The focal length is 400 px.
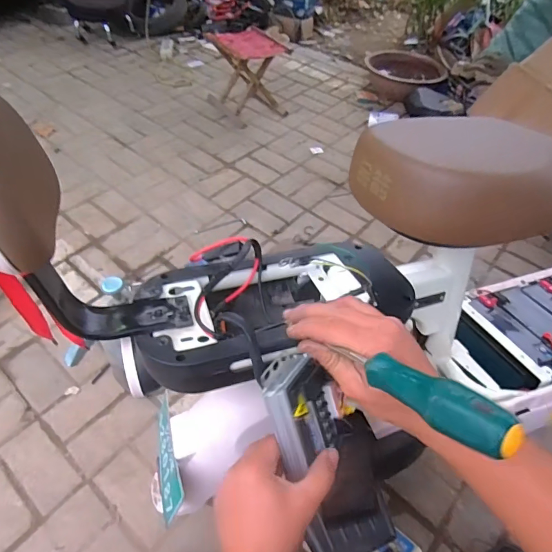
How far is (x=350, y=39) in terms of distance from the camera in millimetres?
2454

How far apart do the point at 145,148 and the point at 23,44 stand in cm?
115.7

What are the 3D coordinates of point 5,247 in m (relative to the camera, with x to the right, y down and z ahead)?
(-0.187, -0.020, 0.278)

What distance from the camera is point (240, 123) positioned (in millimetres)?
1708

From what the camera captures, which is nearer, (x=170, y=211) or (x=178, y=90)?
(x=170, y=211)

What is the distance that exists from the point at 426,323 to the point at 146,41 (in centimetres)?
227.7

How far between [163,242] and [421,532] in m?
1.005

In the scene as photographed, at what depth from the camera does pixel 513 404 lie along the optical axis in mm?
618

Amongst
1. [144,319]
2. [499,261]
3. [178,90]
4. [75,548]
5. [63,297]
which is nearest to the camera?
[63,297]

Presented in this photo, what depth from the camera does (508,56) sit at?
1630 mm

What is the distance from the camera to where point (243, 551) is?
31.7 cm

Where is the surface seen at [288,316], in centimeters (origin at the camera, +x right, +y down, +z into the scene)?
(1.1, 3.5, 35.2)

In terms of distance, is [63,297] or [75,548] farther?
[75,548]

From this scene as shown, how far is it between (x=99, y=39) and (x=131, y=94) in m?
0.582

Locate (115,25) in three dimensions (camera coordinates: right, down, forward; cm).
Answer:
(-87.3, -136.5, 218.3)

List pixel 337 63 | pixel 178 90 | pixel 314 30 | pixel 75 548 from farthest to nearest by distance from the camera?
pixel 314 30 > pixel 337 63 > pixel 178 90 > pixel 75 548

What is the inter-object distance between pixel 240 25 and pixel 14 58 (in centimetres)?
118.1

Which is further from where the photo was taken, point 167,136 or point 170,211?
point 167,136

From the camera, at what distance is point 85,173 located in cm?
146.7

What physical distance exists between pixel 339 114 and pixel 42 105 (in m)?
1.314

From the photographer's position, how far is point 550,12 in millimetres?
1485

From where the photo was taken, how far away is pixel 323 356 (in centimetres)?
32.4

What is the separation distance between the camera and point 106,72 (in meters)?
1.966
